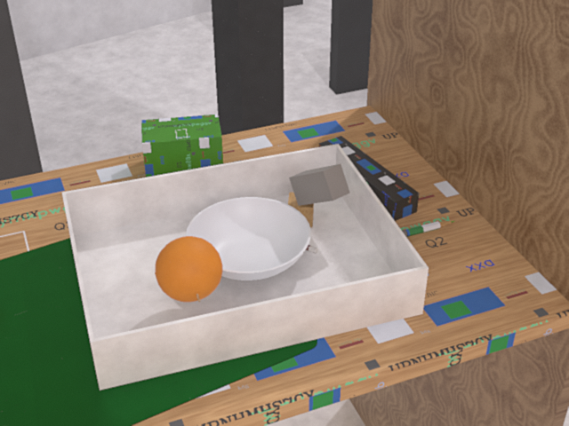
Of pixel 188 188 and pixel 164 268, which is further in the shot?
pixel 188 188

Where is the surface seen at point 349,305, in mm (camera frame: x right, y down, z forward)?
(78, 110, 983)

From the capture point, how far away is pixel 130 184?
114.2 centimetres

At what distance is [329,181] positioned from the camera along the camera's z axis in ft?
3.583

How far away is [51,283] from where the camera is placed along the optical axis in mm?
1082

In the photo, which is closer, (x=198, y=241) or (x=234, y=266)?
(x=198, y=241)

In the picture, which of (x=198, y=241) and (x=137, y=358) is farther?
(x=198, y=241)

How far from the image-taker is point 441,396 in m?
1.467

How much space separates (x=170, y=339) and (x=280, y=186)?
14.64 inches

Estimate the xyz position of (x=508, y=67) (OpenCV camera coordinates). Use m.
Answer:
(0.287, -0.187, 1.059)

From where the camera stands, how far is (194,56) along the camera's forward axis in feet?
11.289

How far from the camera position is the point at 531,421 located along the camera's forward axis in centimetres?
120.3

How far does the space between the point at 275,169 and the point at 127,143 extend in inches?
69.50

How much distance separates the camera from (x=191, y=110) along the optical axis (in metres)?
3.067

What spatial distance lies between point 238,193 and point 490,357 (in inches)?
18.20

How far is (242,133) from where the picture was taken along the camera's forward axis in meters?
1.395

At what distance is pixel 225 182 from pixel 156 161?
130 mm
